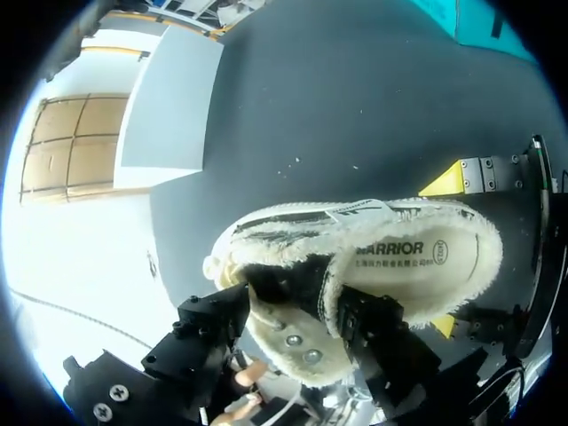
Which of the two, point x=197, y=150 or point x=338, y=358, is further from the camera? I'd go with point x=197, y=150.
Which of the two, point x=175, y=157 or point x=261, y=372, is further from the camera? I'd go with point x=261, y=372.
Which of the two, point x=328, y=277 or point x=169, y=209, is further from the camera? I'd go with point x=169, y=209.
Camera-to-point x=318, y=348 range? (in centimetres) 8.9 cm from the camera.
What is the true 3D distance from point x=197, y=150 to point x=328, y=277? (in centimetres) Around 28.2 cm, point to point.
Estimate how far point x=338, y=358 lies from point x=318, y=348 in the physical scene. (in centimetres) approx 1.4 cm
